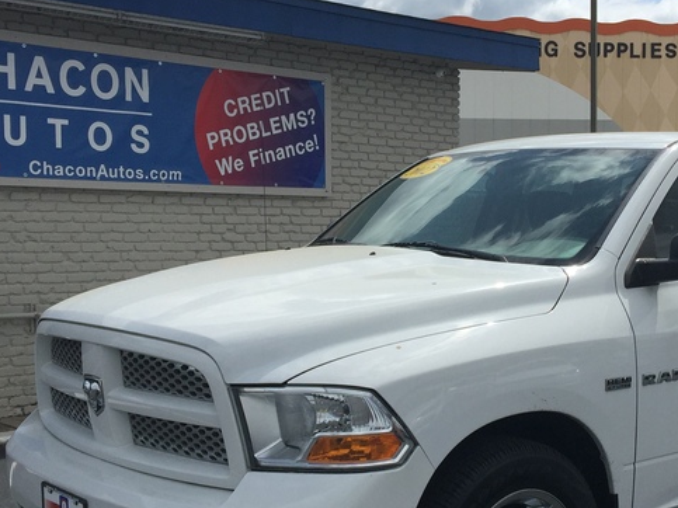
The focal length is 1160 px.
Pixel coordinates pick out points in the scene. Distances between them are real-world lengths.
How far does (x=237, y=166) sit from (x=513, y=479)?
24.8 ft

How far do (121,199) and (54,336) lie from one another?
597 cm

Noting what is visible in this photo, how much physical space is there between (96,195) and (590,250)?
651 centimetres

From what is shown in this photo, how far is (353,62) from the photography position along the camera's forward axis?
11.6 metres

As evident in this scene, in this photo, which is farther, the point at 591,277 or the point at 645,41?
the point at 645,41

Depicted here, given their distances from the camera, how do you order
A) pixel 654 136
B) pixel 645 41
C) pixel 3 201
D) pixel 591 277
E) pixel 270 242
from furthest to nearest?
pixel 645 41, pixel 270 242, pixel 3 201, pixel 654 136, pixel 591 277

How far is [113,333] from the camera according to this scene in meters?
3.86

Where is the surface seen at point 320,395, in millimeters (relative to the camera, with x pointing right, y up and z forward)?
(-52, -410, 3374)

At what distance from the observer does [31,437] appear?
4.35 m

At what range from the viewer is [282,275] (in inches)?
165

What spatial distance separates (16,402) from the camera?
31.4 feet

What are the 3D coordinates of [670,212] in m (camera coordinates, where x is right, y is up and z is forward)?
(1.30, 0.16, 4.49)

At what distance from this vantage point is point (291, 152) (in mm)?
11231

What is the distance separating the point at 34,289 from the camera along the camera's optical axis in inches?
380

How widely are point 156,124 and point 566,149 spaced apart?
5.95 m

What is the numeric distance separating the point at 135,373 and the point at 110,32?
22.0 feet

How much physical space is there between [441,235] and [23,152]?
563 centimetres

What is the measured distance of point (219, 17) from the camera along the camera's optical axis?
33.6 ft

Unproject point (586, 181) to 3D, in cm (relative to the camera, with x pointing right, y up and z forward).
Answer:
(99, 29, 459)

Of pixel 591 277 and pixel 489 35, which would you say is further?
pixel 489 35

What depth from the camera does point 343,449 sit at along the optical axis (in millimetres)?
3336

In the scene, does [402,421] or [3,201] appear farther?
[3,201]

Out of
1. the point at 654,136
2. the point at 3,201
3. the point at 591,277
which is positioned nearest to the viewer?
the point at 591,277
